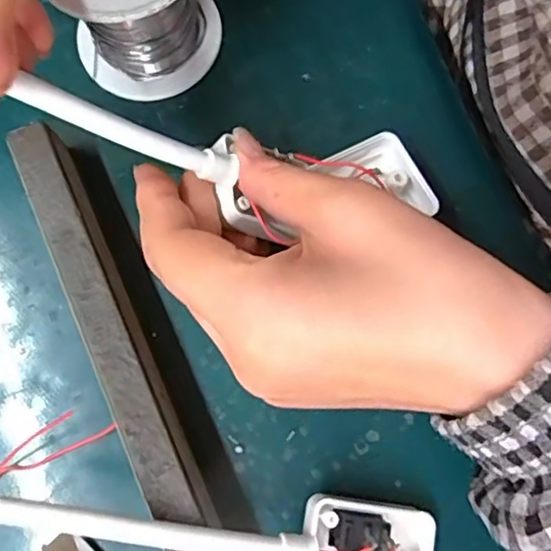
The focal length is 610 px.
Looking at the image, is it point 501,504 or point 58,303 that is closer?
point 501,504

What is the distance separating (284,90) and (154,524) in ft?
0.605

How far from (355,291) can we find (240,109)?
0.137 metres

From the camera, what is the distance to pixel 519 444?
6.89 inches

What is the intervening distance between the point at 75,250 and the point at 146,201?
4.8 cm

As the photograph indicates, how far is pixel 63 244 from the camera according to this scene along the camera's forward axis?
23.0 centimetres

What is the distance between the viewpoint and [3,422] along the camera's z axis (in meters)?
0.248

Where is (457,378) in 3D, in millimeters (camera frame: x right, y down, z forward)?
(51, 29, 175)

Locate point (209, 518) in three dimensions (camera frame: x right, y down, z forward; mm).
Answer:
(-23, 83, 213)

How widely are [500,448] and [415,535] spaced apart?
0.076 metres

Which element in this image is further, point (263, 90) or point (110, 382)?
point (263, 90)

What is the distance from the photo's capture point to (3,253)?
0.850 ft

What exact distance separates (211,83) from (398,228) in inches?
5.40

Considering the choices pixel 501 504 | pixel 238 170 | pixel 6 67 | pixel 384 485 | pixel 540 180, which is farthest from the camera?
pixel 540 180

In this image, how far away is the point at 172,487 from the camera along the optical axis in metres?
0.214

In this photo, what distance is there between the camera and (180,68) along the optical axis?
10.59 inches

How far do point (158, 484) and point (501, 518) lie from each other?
4.38 inches

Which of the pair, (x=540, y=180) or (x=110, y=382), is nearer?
(x=110, y=382)

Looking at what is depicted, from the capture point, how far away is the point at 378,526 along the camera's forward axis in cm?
22.2

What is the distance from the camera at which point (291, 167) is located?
205 mm

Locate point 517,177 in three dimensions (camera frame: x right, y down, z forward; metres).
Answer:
(0.127, -0.052, 0.319)

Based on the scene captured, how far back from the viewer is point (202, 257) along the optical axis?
17.4 centimetres

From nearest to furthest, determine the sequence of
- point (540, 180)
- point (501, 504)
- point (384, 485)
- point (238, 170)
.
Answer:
1. point (501, 504)
2. point (238, 170)
3. point (384, 485)
4. point (540, 180)
